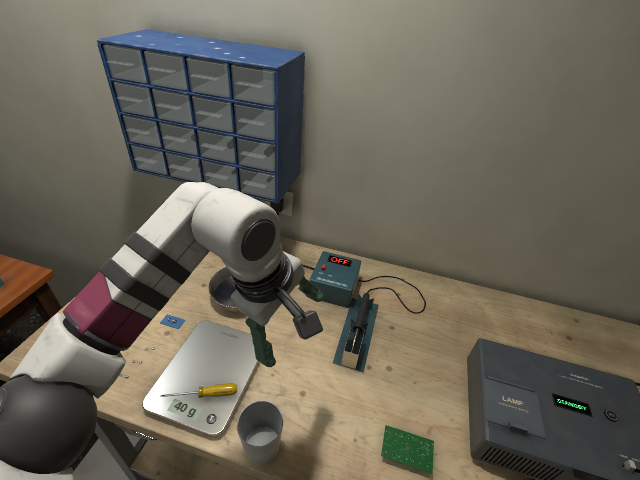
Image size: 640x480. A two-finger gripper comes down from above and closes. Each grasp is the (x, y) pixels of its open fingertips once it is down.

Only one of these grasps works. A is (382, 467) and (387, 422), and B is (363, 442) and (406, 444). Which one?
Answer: A

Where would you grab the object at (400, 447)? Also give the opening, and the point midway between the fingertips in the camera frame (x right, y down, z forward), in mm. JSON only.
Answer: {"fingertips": [[405, 474], [409, 430]], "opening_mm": 78, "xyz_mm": [160, 385, 645]}

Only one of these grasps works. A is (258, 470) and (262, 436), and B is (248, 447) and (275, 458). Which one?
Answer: A

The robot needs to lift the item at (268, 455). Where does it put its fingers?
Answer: [[237, 458], [286, 442]]

